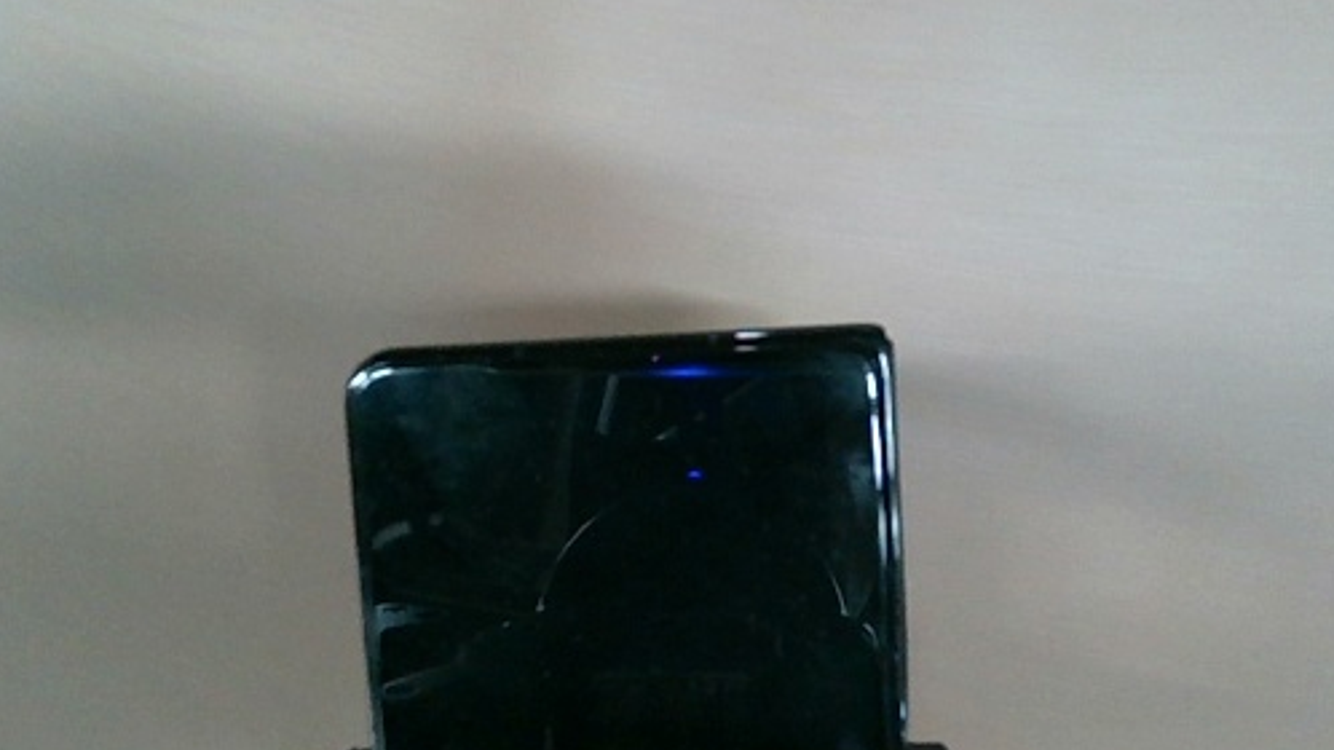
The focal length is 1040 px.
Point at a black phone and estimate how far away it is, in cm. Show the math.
Pixel: (628, 539)
Edge pixels: (373, 692), (901, 669)
Apparent size = sqrt((901 - 373)^2 + (692 - 669)^2) = 529 px
Real size ≈ 6.9 cm
Depth = focal length * real size / apparent size = 1040 * 6.9 / 529 = 13.6 cm
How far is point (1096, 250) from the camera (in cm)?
18.4
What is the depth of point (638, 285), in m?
0.18
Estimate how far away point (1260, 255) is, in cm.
18.6
